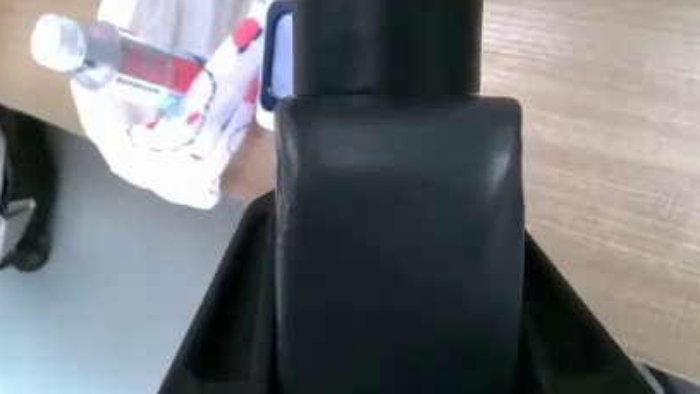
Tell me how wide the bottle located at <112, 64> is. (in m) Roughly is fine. 0.05
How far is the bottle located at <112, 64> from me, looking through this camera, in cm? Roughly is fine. 44
